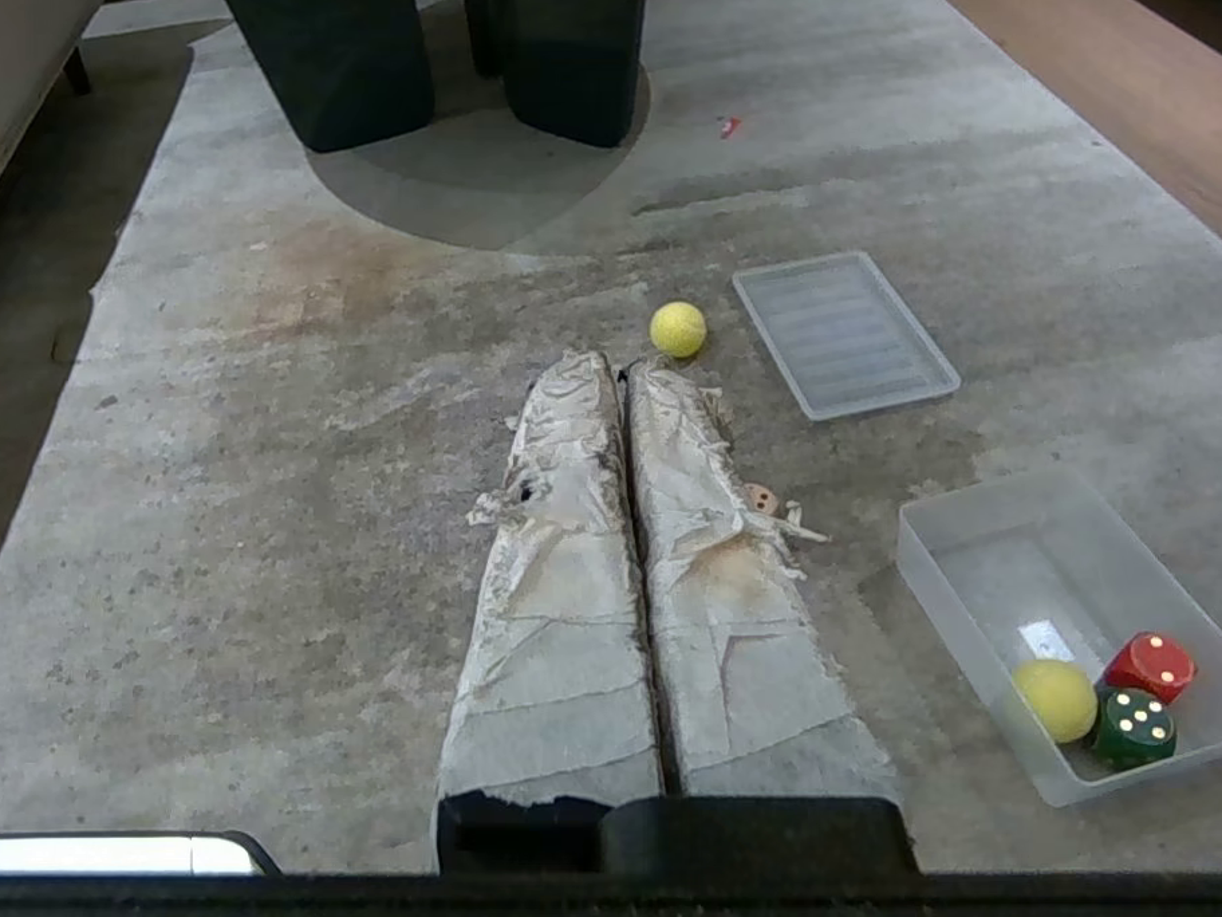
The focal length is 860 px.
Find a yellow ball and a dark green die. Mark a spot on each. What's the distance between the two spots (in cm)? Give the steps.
Yellow ball: pixel (1055, 687), depth ≈ 66.9 cm
Dark green die: pixel (1132, 738), depth ≈ 64.3 cm
Gap across the image ≈ 5.3 cm
Depth gap = 66.9 − 64.3 = 2.6 cm
Total distance = √(gap across the image² + depth gap²) = √(5.3² + 2.6²) = 5.9 cm
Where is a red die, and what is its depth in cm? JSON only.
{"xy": [1150, 666], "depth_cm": 67.7}
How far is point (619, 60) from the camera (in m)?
1.256
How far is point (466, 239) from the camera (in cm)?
125.5
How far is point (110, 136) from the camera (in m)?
1.610
